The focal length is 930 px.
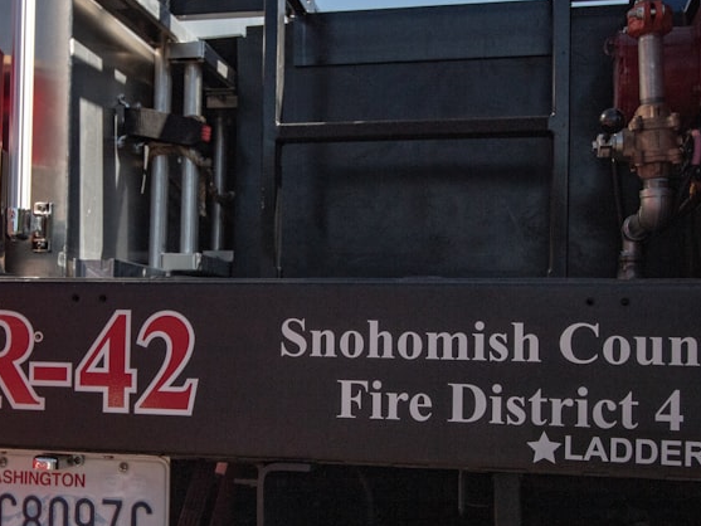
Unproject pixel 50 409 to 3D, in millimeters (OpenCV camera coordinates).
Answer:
(-697, 341, 2109)

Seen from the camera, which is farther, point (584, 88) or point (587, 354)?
point (584, 88)

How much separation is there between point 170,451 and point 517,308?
0.83 m

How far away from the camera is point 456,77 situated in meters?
2.99

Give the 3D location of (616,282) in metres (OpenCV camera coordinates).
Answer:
(0.54, 0.04, 1.92)

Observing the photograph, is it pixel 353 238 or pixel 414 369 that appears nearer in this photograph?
pixel 414 369

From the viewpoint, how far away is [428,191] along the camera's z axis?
290 cm

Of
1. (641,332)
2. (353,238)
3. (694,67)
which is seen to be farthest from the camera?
(353,238)

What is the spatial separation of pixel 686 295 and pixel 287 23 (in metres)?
1.69

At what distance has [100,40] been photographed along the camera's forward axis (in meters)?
2.71

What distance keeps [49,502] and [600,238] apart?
176 centimetres

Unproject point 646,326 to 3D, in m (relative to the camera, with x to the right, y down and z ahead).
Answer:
(0.59, 0.13, 1.89)

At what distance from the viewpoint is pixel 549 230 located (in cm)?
272

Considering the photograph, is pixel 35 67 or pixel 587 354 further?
pixel 35 67

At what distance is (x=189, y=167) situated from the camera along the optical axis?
2.91m

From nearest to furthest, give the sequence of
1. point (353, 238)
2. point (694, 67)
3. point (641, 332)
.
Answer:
point (641, 332)
point (694, 67)
point (353, 238)

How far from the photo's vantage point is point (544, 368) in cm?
191

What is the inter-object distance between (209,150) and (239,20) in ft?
1.61

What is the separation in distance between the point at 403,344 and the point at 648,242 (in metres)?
1.01

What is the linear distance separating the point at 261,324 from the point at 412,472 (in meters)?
0.89

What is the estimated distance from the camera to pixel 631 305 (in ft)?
6.24

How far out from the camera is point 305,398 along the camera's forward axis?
78.9 inches

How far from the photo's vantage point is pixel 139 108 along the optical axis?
275 cm
